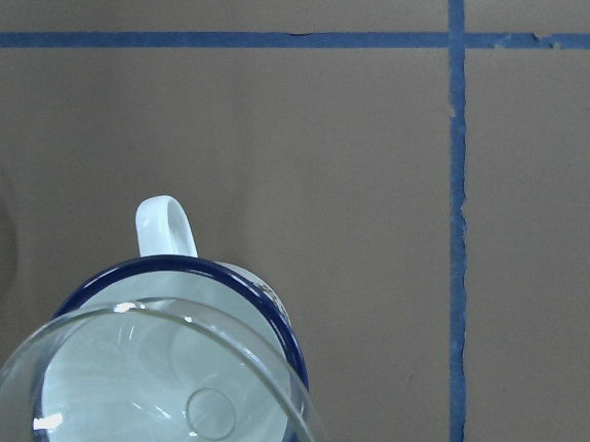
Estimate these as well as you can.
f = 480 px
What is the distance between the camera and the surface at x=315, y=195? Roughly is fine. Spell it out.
two hundred eighty-seven millimetres
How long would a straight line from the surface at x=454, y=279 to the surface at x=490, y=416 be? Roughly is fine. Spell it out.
eighty-three millimetres
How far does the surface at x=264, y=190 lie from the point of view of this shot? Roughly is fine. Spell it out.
two hundred eighty-seven millimetres
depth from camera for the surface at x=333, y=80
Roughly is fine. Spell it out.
two hundred eighty-nine millimetres
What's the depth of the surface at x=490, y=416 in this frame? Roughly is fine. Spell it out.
two hundred eighty-three millimetres
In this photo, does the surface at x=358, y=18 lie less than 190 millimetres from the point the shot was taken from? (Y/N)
N
